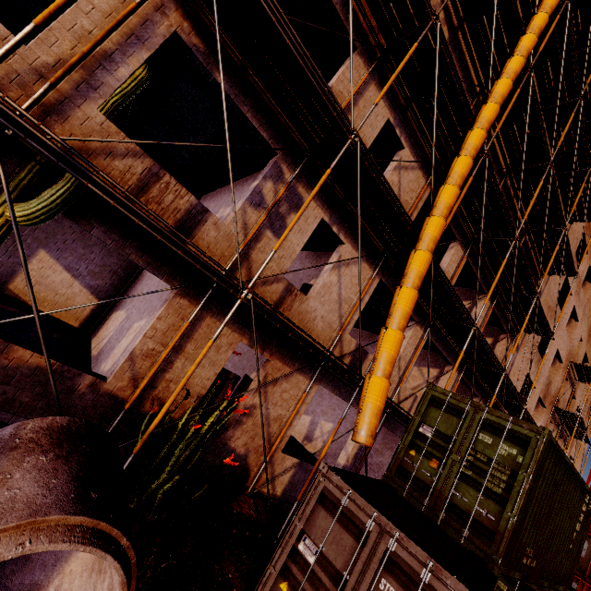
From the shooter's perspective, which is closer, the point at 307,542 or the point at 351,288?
the point at 307,542

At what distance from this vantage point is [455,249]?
1227 centimetres

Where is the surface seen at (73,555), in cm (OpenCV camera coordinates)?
(-182, 213, 242)

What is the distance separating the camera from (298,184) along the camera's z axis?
758 centimetres

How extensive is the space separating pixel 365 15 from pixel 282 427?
11.3 m

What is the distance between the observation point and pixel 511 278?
13.4 meters

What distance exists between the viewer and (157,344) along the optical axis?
620 centimetres

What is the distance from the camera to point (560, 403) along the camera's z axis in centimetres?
2497

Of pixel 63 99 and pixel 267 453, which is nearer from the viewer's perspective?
pixel 63 99

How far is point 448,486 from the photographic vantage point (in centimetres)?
602

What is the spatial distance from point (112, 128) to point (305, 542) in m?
7.60

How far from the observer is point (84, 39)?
16.0 feet

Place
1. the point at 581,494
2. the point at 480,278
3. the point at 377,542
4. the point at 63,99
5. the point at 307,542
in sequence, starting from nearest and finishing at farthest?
1. the point at 377,542
2. the point at 307,542
3. the point at 63,99
4. the point at 581,494
5. the point at 480,278

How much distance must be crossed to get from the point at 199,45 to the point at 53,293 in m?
10.4

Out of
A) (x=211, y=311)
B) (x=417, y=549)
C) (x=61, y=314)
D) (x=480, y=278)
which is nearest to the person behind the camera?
(x=417, y=549)

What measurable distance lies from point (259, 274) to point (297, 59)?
12.6ft

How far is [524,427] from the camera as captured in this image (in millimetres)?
5742

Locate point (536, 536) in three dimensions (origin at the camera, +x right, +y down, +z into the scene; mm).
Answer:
(4807, 4807, 5883)

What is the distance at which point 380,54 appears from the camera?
820 centimetres

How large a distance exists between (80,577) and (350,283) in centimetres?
804

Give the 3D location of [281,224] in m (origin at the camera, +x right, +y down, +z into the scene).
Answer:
(-0.36, -1.78, 7.46)

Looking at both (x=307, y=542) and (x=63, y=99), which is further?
(x=63, y=99)

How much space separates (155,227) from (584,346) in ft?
121
